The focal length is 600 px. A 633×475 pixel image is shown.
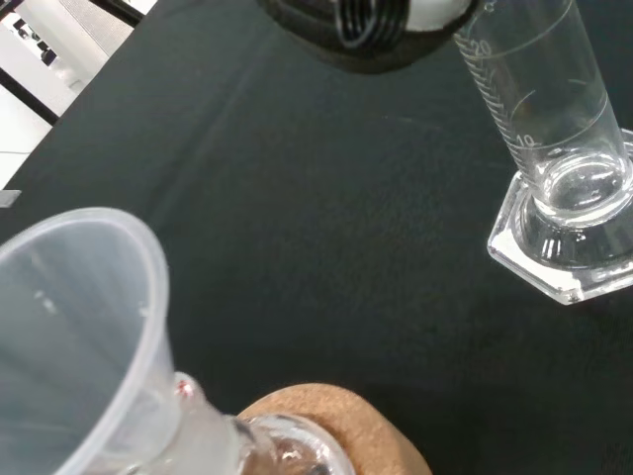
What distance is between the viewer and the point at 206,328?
292mm

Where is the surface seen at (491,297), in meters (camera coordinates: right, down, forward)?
(0.063, 0.022, 0.223)

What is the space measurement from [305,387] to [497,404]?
63 mm

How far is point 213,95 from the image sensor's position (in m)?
0.447

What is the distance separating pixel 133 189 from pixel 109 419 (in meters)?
0.347

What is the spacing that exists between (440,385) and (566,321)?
0.047 meters

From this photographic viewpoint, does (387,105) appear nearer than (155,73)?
Yes

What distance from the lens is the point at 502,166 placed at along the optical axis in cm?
26.0

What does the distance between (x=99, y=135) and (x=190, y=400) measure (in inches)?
16.68

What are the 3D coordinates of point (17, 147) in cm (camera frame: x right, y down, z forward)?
(-103.1, -31.0, 208.5)

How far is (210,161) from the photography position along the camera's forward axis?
1.279 feet

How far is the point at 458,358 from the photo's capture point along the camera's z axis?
0.214m

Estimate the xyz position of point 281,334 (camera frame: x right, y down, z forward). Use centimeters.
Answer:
(-1.7, 4.2, 26.4)

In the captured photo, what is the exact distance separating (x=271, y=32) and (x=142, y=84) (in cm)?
13.6

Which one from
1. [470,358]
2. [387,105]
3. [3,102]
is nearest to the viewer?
[470,358]

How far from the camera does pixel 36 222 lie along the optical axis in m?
0.465

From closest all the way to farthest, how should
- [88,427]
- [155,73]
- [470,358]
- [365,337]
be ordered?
[88,427]
[470,358]
[365,337]
[155,73]

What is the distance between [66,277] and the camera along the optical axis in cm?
12.9

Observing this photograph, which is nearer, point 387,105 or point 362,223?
point 362,223

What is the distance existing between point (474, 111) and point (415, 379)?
0.140m

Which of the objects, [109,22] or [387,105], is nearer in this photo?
[387,105]

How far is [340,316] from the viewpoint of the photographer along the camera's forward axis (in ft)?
0.832

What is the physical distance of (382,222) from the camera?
0.905 ft
